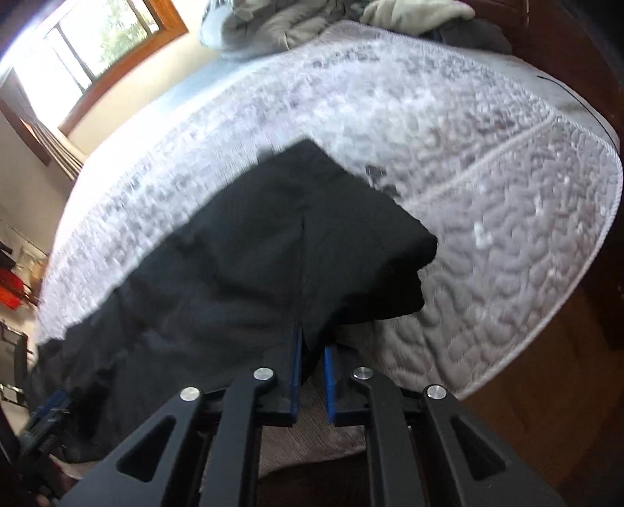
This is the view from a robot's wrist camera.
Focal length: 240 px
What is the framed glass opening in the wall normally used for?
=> Letting in daylight and air
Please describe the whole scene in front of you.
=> A black piece of fabric, possibly a garment, is spread over a pale grey quilted cover on what looks like a bed, with my gripper's jaws at its near edge. More bundled fabrics lie at the far end. A wood-framed window with a curtain is at the upper left, and some cluttered items are along the left side.
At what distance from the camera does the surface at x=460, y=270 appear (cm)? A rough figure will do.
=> About 15 cm
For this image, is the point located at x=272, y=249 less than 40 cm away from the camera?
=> Yes
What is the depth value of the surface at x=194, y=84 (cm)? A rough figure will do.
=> About 74 cm
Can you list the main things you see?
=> Black cloth, quilted bedding, window, curtain, gripper jaws, bundled fabrics
